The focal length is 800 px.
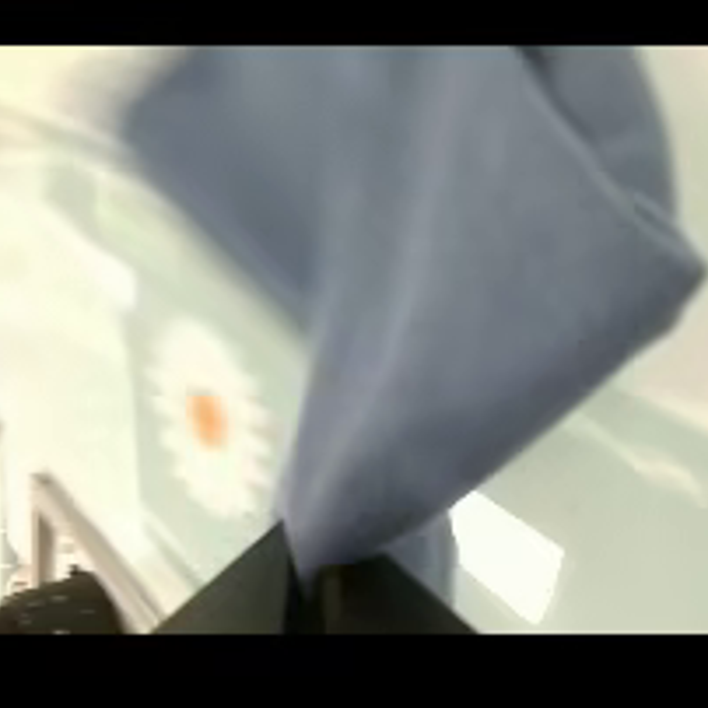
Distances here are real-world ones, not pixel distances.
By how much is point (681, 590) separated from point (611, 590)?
1.11 inches

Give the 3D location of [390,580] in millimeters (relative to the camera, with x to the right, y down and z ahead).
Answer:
(7, 43, 154)

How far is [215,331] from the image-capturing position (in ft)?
1.621

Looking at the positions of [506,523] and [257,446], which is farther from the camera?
[257,446]

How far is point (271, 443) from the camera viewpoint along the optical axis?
1.534 feet

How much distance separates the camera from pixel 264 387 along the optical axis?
46.2cm

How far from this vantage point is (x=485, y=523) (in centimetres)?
35.3

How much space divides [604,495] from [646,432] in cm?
3.2

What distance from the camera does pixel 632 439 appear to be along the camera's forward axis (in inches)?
11.54

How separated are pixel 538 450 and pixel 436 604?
192mm

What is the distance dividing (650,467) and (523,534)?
0.068 metres

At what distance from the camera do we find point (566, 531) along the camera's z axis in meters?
0.321

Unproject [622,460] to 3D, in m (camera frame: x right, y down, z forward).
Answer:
(0.097, 0.039, 0.298)

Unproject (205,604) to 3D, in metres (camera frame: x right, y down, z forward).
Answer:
(-0.026, 0.044, 0.139)

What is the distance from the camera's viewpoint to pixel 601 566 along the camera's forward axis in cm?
31.1

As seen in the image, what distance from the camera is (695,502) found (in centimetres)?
27.9

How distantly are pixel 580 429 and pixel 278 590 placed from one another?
0.192 metres

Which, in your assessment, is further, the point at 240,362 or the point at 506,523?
the point at 240,362

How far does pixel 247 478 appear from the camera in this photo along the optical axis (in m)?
0.498

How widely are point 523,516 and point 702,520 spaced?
7.6 centimetres

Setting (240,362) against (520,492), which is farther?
(240,362)
